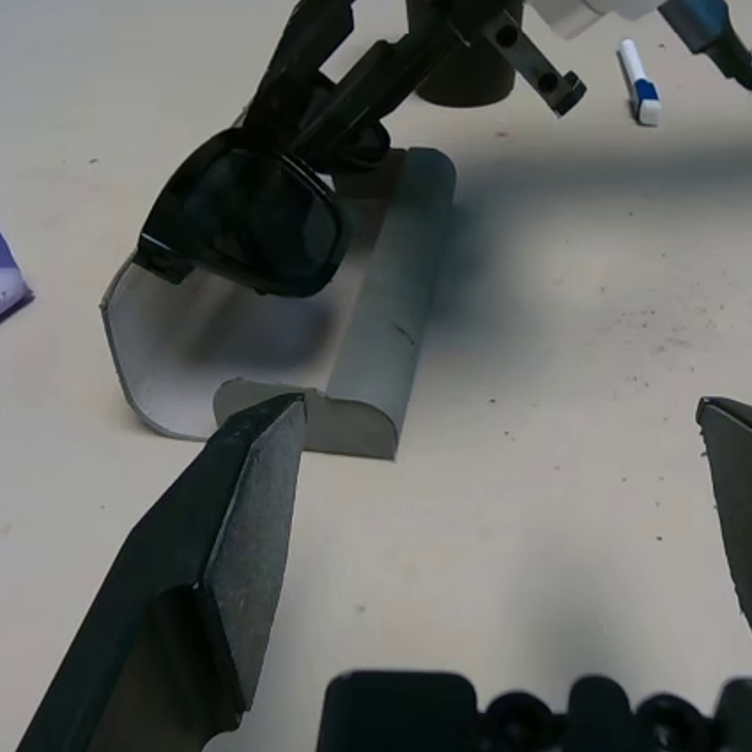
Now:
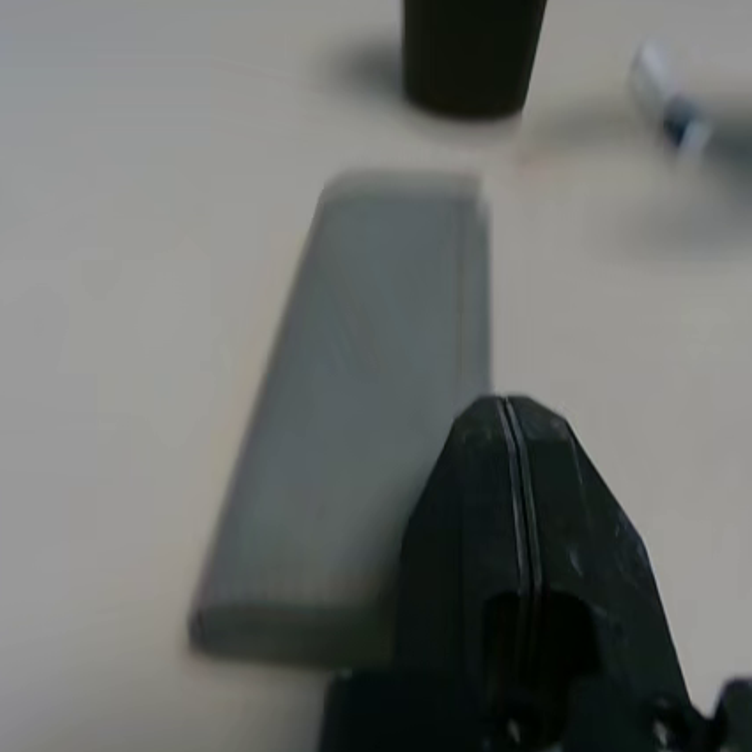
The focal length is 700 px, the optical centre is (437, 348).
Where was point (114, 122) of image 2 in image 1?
[181, 113]
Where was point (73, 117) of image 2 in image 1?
[150, 110]
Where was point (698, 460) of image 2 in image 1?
[585, 339]
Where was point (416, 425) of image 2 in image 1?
[364, 297]
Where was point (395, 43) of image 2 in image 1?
hidden
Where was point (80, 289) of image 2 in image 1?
hidden
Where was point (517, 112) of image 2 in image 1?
[503, 96]
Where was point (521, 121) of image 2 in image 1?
[505, 103]
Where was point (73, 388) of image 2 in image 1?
hidden
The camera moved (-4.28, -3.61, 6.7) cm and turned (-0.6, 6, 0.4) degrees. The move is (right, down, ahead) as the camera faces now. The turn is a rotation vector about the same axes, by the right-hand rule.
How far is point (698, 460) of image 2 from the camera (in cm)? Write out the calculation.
In image 1: (585, 339)
Lens distortion: small
Without the rotation = (585, 339) rotated by (0.6, -6, -0.4) degrees = (510, 331)
Parallax in x = 510 − 698 = -188 px
Pixels from centre = 510 − 437 = 73 px
Depth = (focal length × move right − pixels from centre × move ahead) ÷ parallax = (700 × (-4.28) − 73 × 6.7) ÷ (-188) = (-2996 − 489.1) ÷ (-188) = -3485.1 ÷ (-188) = 18.5 cm
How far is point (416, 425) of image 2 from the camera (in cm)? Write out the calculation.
In image 1: (364, 297)
Lens distortion: small
Without the rotation = (364, 297) rotated by (0.6, -6, -0.4) degrees = (288, 289)
Parallax in y = 289 − 425 = -136 px
Pixels from centre = 289 − 348 = -59 px
Depth = (focal length × move down − pixels from centre × move ahead) ÷ parallax = (700 × (-3.61) − (-59) × 6.7) ÷ (-136) = (-2527 − (-395.3)) ÷ (-136) = -2131.7 ÷ (-136) = 15.7 cm
